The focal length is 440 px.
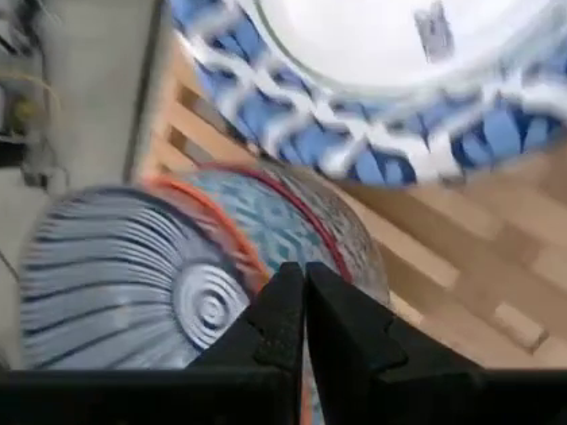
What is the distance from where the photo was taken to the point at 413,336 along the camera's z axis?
0.224ft

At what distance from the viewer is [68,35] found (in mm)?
1805

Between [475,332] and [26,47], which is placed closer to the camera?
[475,332]

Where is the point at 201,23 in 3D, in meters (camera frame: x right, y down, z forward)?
(-0.032, -0.075, 0.170)

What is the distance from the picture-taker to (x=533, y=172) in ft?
0.514

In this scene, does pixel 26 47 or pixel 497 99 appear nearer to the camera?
pixel 497 99

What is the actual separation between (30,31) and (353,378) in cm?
227.5

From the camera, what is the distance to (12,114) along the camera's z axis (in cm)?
201.3

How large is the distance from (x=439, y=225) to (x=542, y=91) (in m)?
0.083

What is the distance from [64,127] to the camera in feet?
6.424

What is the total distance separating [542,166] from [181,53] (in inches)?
7.12

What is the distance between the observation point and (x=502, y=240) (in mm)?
167

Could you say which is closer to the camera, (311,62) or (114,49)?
(311,62)

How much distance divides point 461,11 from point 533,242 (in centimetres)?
8.5

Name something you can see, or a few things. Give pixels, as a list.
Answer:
- small bowl (164, 284)

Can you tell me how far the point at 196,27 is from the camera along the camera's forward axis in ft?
0.554

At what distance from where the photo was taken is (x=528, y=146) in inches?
4.28

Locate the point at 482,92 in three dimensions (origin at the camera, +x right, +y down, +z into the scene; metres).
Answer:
(0.056, -0.034, 0.124)
